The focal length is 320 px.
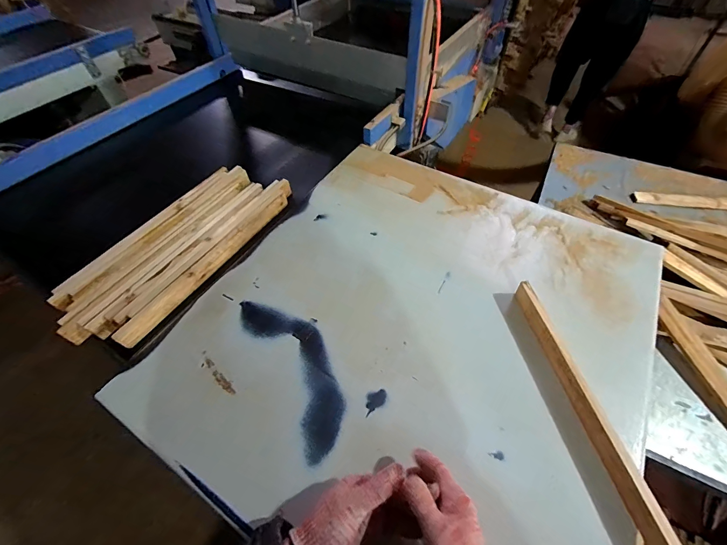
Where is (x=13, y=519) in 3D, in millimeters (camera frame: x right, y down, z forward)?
(-1286, 909, 1179)

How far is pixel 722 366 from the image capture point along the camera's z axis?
2.610 feet

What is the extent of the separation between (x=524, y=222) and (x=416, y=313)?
0.40m

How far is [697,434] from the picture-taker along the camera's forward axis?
0.73m

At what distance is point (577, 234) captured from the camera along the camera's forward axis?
0.77m

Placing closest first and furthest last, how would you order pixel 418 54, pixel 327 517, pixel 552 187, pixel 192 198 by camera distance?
1. pixel 327 517
2. pixel 192 198
3. pixel 418 54
4. pixel 552 187

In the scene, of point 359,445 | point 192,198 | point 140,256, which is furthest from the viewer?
point 192,198

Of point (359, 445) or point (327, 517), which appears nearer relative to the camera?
point (327, 517)

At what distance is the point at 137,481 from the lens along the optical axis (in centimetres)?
136.6

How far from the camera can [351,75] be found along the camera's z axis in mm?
1300

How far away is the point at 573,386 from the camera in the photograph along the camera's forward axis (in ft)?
1.76

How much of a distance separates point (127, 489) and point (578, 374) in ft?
5.72

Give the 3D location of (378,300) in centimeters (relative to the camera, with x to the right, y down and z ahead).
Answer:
(3.1, 5.9, 66.7)

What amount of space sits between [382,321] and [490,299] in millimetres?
235

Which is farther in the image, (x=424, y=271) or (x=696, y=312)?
(x=696, y=312)

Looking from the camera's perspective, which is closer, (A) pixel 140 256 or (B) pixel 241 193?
(A) pixel 140 256

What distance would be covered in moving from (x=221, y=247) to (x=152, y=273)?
15.0cm

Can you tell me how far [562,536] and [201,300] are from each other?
0.74 m

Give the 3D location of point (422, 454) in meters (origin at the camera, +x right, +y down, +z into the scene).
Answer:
(0.084, 0.259, 0.454)

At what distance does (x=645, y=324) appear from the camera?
0.64 m

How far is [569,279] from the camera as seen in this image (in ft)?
2.27

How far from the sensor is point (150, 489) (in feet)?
4.50

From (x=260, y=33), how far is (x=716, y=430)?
1.98 m
